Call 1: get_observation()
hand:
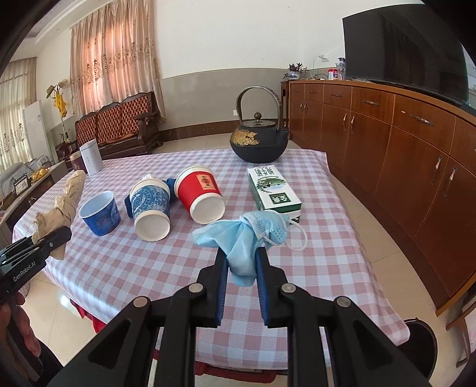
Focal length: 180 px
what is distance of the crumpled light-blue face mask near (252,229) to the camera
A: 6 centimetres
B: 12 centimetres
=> B
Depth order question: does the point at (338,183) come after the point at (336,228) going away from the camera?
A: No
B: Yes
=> B
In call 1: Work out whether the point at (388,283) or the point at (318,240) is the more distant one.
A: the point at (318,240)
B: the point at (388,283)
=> B
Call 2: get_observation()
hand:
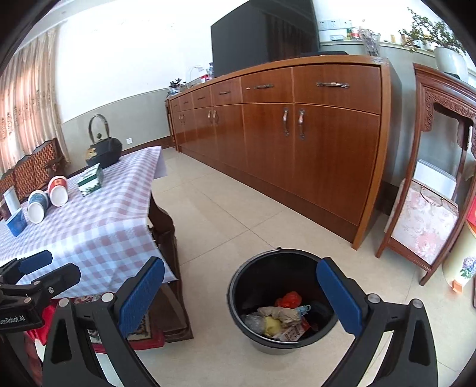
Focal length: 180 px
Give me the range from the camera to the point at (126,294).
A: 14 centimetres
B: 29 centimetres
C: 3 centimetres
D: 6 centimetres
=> D
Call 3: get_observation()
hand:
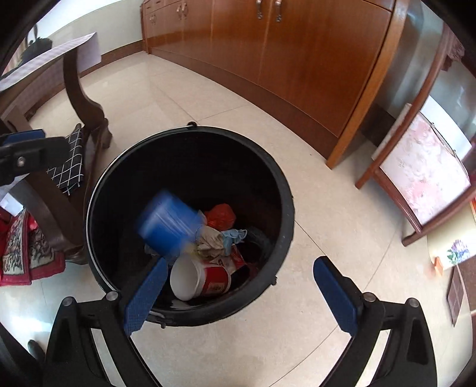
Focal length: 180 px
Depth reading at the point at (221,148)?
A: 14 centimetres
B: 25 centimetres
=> B
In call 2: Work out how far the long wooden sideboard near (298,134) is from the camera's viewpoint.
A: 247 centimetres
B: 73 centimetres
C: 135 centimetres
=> B
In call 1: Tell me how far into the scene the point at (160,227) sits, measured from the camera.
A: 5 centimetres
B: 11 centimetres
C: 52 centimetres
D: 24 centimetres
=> D
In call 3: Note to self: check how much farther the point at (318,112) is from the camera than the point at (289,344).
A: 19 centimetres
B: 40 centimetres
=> A
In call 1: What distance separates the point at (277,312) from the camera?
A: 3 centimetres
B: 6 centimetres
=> B
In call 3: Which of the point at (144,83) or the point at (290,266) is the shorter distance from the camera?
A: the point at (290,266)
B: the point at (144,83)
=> A
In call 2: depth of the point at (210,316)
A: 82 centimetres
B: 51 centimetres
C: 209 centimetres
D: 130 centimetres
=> B
